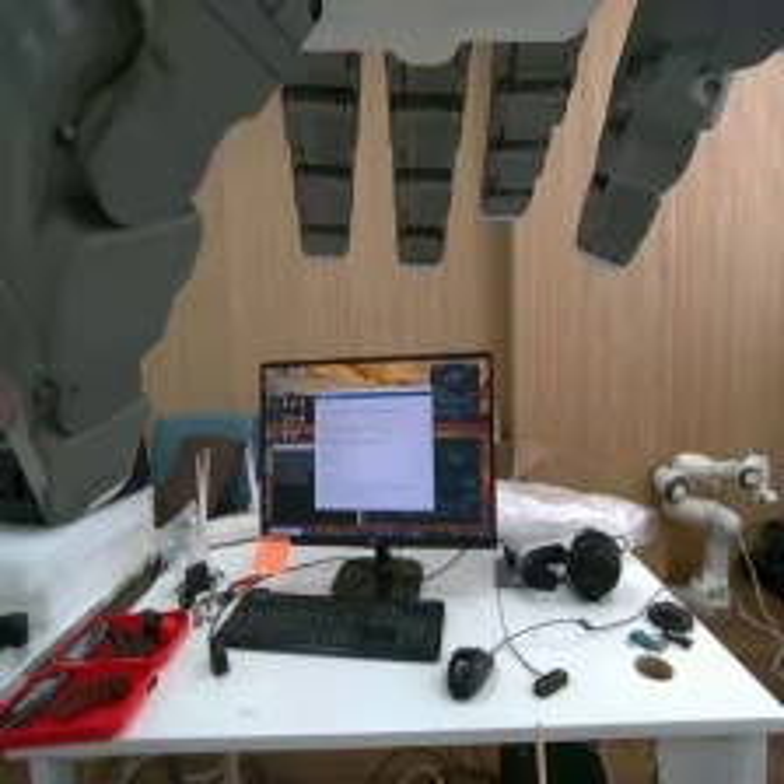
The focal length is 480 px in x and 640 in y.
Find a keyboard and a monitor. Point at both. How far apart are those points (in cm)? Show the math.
Keyboard: pixel (334, 628), depth ≈ 91.9 cm
Monitor: pixel (376, 456), depth ≈ 106.7 cm
Gap across the image ≈ 24.5 cm
Depth gap = 106.7 - 91.9 = 14.8 cm
Straight-line distance = √(gap across the image² + depth gap²) = √(24.5² + 14.8²) = 28.6 cm
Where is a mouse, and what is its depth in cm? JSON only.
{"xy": [470, 673], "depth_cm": 76.7}
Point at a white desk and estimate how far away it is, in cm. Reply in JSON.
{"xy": [523, 705], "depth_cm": 74.1}
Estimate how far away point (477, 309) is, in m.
2.620
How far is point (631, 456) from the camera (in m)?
2.491
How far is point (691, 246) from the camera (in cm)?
250.9
